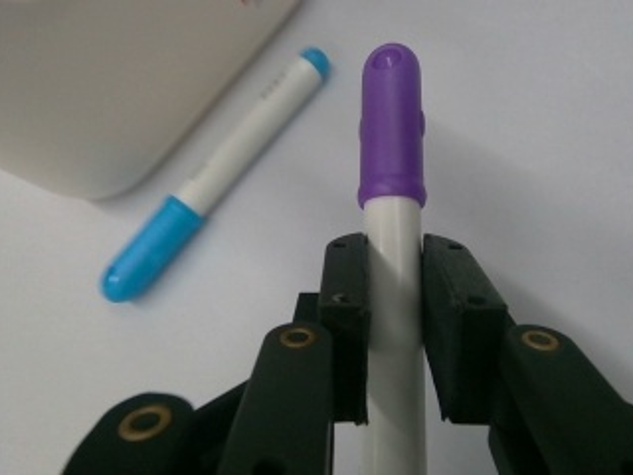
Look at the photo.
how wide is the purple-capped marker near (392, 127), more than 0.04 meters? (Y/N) N
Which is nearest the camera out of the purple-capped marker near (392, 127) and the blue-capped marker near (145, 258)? The purple-capped marker
